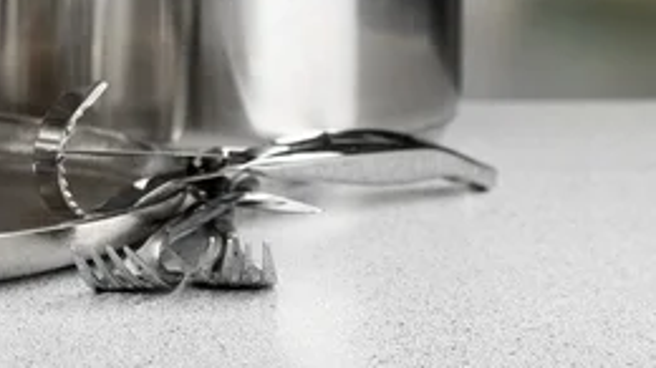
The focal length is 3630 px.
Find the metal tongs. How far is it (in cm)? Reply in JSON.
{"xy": [220, 192], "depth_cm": 148.6}
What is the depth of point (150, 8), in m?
1.557
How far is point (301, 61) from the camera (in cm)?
155.5
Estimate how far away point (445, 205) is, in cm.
156.5
